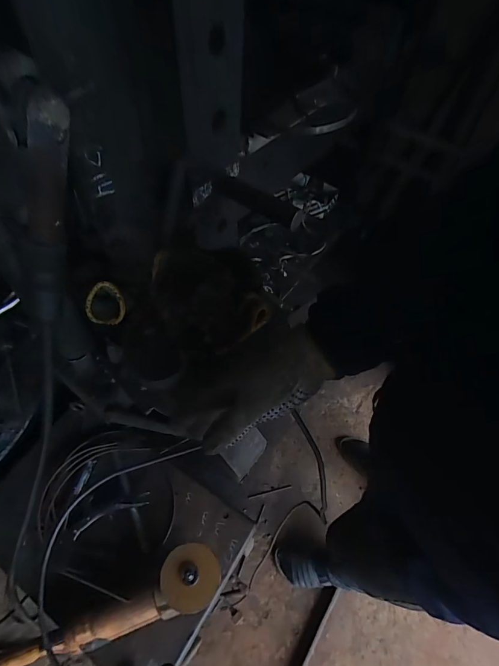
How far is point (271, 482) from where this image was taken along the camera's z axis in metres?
1.181

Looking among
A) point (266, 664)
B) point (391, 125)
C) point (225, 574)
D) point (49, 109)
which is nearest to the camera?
point (49, 109)

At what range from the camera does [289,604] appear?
99.9 centimetres

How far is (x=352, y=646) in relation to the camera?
97.6 cm

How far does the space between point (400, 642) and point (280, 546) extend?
0.427 m

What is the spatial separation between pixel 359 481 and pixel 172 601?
84.2 cm

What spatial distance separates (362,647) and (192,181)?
127.5 cm

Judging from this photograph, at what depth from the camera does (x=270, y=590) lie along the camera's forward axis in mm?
1019

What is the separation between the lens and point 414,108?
1222mm

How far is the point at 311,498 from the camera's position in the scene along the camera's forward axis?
1176mm

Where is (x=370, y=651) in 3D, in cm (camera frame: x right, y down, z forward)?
(34.4, 90.8, 97.2)

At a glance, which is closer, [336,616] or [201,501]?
[201,501]

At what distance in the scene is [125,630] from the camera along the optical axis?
532mm

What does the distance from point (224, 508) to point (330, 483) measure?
631mm

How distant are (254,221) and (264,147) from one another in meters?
0.583

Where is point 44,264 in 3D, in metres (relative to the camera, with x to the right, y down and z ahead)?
(-0.165, -0.054, 0.285)

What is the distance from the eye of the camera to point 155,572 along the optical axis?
0.627m

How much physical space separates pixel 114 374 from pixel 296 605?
0.956 meters

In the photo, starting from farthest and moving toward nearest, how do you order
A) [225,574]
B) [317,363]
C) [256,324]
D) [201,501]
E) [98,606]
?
[201,501], [225,574], [98,606], [256,324], [317,363]

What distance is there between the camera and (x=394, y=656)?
0.974 metres

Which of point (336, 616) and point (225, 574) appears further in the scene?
point (336, 616)

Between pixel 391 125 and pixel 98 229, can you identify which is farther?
pixel 391 125

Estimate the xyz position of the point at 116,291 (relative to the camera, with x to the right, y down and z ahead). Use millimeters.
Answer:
(-197, -60, 522)
